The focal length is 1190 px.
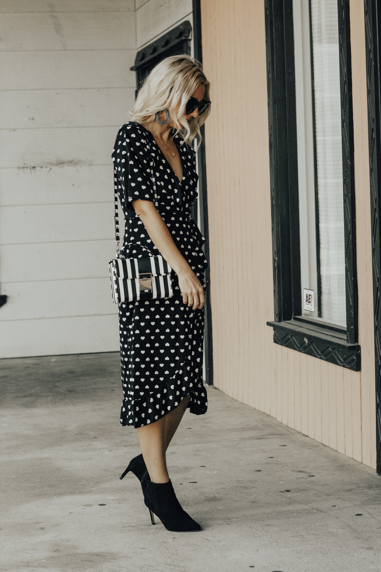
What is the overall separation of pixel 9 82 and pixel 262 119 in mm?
4140

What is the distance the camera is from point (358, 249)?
15.3 feet

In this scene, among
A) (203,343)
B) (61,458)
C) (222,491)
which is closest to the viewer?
(222,491)

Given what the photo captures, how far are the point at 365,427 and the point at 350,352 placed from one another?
30cm

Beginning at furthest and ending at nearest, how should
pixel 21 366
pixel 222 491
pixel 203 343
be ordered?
1. pixel 21 366
2. pixel 203 343
3. pixel 222 491

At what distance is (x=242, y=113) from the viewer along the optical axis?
21.5ft

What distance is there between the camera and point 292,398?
5.80 meters

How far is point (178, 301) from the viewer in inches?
148

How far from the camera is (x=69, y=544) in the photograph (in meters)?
3.70

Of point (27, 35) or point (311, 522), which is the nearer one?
point (311, 522)

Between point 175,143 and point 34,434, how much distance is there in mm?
2315

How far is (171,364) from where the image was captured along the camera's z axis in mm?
3759

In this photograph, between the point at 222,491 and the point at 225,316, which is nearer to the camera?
the point at 222,491

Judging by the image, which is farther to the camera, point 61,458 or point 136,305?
point 61,458

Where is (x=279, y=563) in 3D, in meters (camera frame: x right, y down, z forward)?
(0.25, 0.79, 3.37)

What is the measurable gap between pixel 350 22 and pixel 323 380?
1.57 metres

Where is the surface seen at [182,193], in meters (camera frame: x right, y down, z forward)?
(-0.03, -0.30, 3.85)

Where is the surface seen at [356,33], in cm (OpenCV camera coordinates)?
(63, -97, 455)

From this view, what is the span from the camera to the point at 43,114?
9.84m

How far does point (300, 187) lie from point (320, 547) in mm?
2586

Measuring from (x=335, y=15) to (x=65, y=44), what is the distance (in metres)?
5.05

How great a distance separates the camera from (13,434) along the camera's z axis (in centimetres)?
596

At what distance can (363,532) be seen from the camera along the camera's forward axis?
3.70 m
